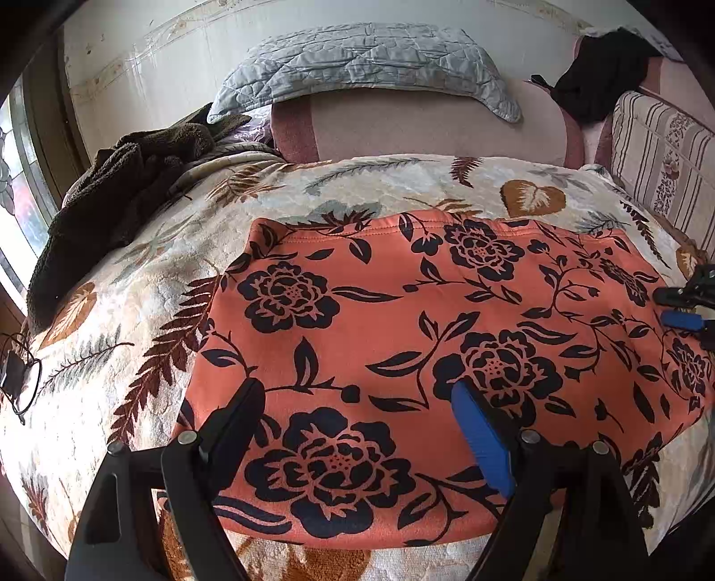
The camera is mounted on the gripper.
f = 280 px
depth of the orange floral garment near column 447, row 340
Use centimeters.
The distance between the lens and the orange floral garment near column 447, row 340 is 15.9 centimetres.
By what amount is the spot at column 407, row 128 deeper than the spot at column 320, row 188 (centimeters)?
The difference in camera distance, the spot at column 407, row 128 minus the spot at column 320, row 188, is 9.2 centimetres.
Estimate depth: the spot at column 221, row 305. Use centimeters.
The camera is separated from the spot at column 221, row 305 by 18.1 centimetres.
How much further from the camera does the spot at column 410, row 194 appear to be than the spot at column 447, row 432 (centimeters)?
The spot at column 410, row 194 sits deeper in the scene than the spot at column 447, row 432, by 22.0 centimetres.
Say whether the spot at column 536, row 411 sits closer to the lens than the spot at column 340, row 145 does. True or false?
true
